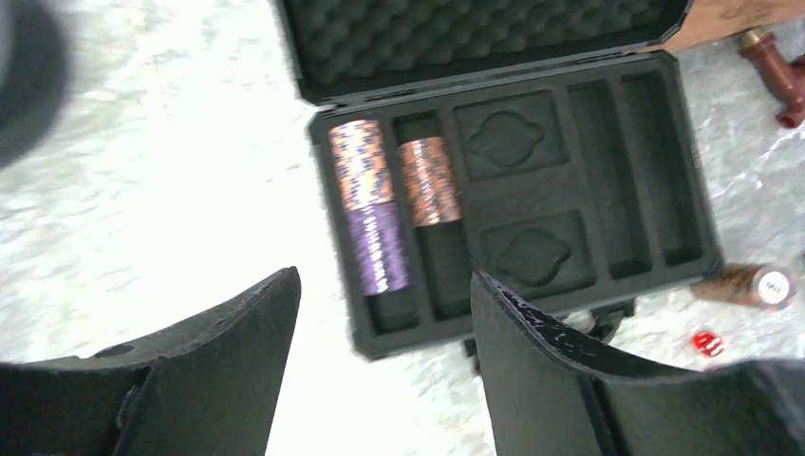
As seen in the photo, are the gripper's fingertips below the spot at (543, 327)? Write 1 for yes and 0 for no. 0.
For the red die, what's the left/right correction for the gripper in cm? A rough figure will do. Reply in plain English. 31 cm right.
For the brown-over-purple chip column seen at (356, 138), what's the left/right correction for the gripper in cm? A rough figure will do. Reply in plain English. 3 cm left.
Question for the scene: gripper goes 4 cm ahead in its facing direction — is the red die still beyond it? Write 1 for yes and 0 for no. 1
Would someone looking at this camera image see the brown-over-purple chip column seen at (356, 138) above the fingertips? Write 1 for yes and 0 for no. 1.
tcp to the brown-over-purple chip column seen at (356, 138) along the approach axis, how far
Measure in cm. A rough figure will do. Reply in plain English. The brown-over-purple chip column seen at (356, 138): 18 cm.
